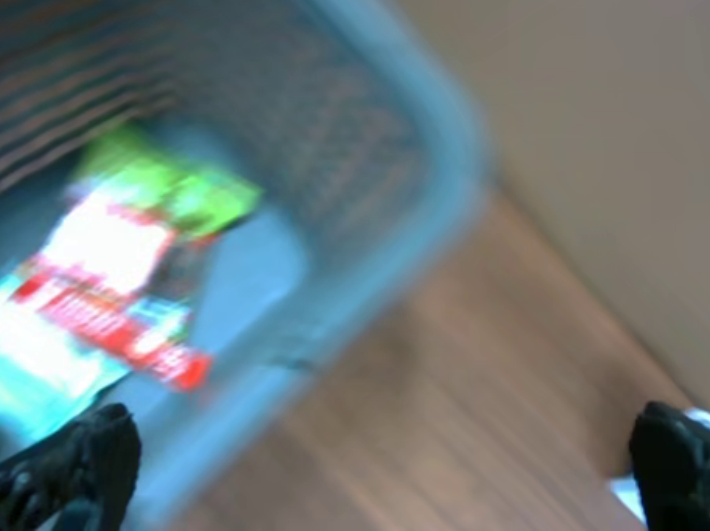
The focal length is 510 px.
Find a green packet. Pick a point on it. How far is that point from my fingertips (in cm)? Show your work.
Where the fingertips would meet: at (383, 431), depth ~ 9.5 cm
Green packet: at (202, 197), depth ~ 45.2 cm
Forward = object depth - fingertip depth = 45.2 - 9.5 = 35.7 cm
Right of the fingertips ~ -16.6 cm
Down from the fingertips ~ -8.3 cm
Straight-line distance = sqrt(forward**2 + right**2 + down**2) = sqrt(35.7**2 + (-16.6)**2 + (-8.3)**2) = 40.2 cm
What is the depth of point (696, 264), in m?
0.51
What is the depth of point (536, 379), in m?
0.58
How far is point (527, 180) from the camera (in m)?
0.60
